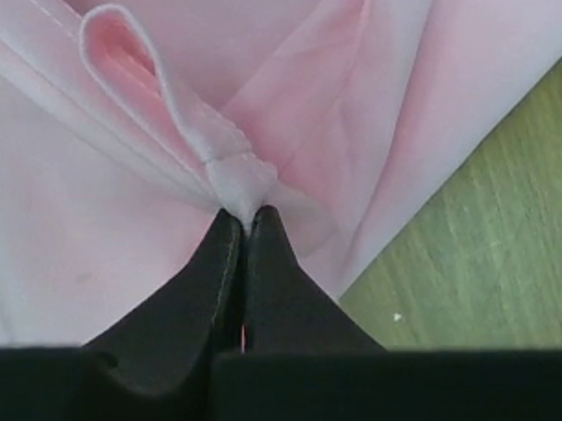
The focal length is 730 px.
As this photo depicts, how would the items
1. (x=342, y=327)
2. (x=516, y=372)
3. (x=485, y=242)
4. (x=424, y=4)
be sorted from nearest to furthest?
(x=516, y=372)
(x=342, y=327)
(x=424, y=4)
(x=485, y=242)

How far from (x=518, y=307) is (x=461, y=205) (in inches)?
1.43

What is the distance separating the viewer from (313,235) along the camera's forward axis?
0.21m

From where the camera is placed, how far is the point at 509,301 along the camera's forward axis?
224mm

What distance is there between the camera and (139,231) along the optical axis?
0.22 m

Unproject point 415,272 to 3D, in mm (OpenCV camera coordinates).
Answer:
(41, 18, 226)

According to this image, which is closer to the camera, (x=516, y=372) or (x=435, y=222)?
(x=516, y=372)

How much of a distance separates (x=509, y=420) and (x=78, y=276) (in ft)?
0.69

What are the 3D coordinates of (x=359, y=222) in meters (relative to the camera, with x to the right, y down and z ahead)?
(0.023, 0.003, 0.211)

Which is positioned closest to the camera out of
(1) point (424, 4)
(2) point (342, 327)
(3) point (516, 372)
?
(3) point (516, 372)

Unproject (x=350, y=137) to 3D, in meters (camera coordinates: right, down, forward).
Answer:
(0.020, -0.021, 0.205)

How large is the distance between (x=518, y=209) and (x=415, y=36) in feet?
0.20

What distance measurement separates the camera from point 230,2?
20.5 cm

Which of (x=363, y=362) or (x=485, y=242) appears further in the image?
(x=485, y=242)

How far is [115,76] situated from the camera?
14.6 centimetres

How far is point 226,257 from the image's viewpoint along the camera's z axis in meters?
0.12

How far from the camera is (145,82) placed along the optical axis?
0.15 m

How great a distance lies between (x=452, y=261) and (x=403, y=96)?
0.179 feet

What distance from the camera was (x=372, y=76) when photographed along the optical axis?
200mm

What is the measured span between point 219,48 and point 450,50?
66mm

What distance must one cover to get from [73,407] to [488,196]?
0.19 meters

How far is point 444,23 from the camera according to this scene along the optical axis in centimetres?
19.6

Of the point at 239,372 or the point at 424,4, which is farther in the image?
the point at 424,4
